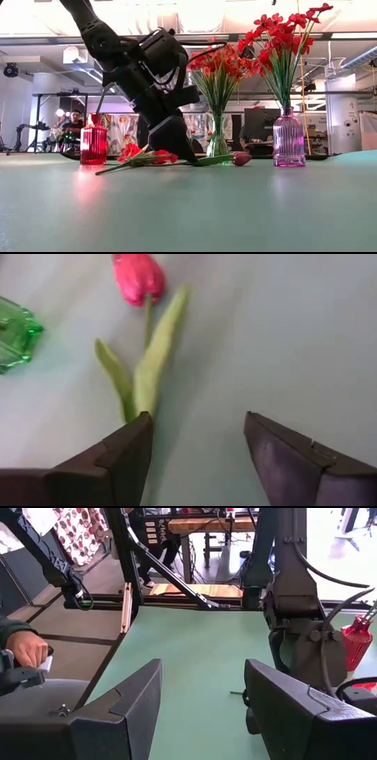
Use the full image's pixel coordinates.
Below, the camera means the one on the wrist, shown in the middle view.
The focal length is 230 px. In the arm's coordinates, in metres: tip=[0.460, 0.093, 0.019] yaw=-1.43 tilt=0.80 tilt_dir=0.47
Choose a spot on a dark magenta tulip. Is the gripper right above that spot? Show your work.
Dark magenta tulip: pixel (139, 278)
Going straight down, the gripper lands at: (209, 429)
Gap right in the image ≈ -0.037 m
Gap up in the image ≈ 0.098 m
Image right, in the arm's axes = (cos(yaw), sin(yaw)) = (cos(-1.43), sin(-1.43)) = (0.140, -0.990)
Image up, in the arm's axes = (-sin(yaw), cos(yaw)) = (0.990, 0.140)
Move = gap right × image right + gap up × image up = -0.037 × (0.140, -0.990) + 0.098 × (0.990, 0.140) = (0.092, 0.050) m
Target = tip + move = (0.460, 0.093) + (0.092, 0.050) = (0.552, 0.143) m
Distance to move = √(0.092² + 0.050²) = 0.105 m
Lined up (within 0.02 m)? 0.105 ≥ 0.02, so no
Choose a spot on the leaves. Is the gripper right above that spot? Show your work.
Leaves: pixel (147, 367)
Going straight down, the gripper lands at: (209, 429)
Gap right in the image ≈ -0.035 m
Gap up in the image ≈ 0.038 m
Image right, in the arm's axes = (cos(yaw), sin(yaw)) = (cos(-1.43), sin(-1.43)) = (0.140, -0.990)
Image up, in the arm's axes = (-sin(yaw), cos(yaw)) = (0.990, 0.140)
Move = gap right × image right + gap up × image up = -0.035 × (0.140, -0.990) + 0.038 × (0.990, 0.140) = (0.033, 0.040) m
Target = tip + move = (0.460, 0.093) + (0.033, 0.040) = (0.493, 0.133) m
Distance to move = √(0.033² + 0.040²) = 0.052 m
Lined up (within 0.02 m)? 0.052 ≥ 0.02, so no
